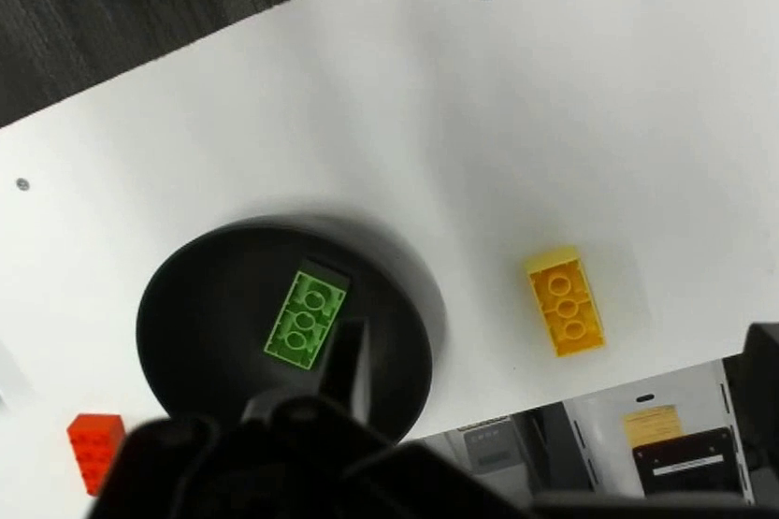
**Which side of the yellow brick near (x=566, y=308), right or left in the camera view, faces away from the green brick near (x=307, y=316)?**
right

**Which of the green brick near (x=307, y=316) or the yellow brick near (x=566, y=308) could be slid right, as the camera sees it, without getting any closer to the other?**
the yellow brick

